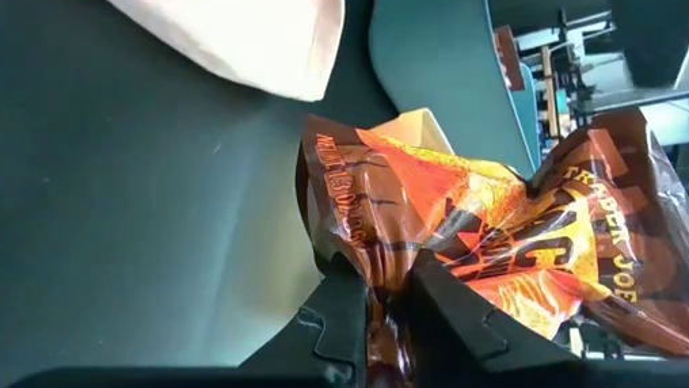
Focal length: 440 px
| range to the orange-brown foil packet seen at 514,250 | 0.114 m |
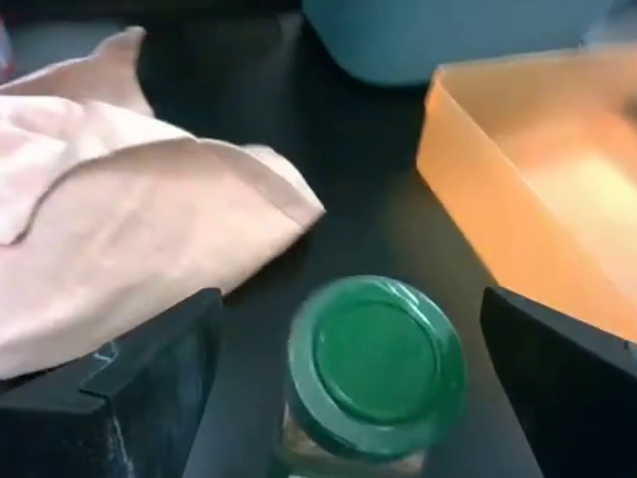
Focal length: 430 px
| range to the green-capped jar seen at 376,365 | 0.101 m |
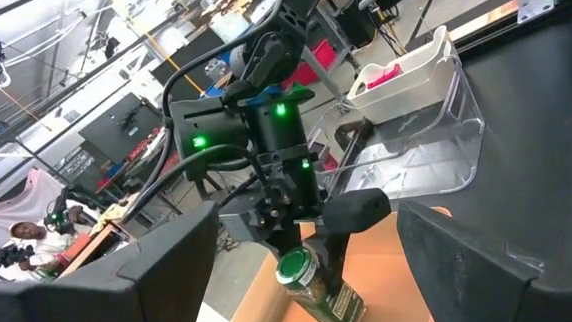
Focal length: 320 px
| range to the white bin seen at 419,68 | 0.544 m |
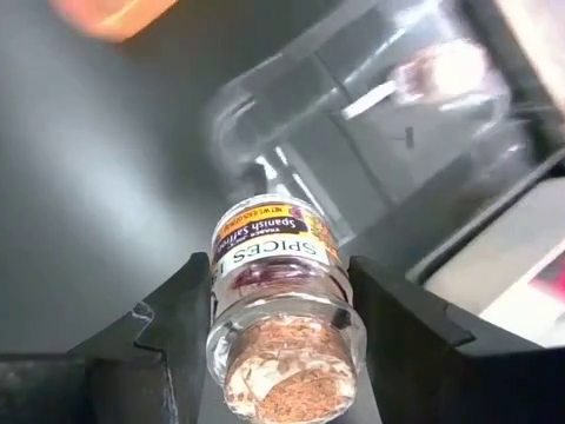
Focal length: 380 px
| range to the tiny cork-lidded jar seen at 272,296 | 0.087 m |
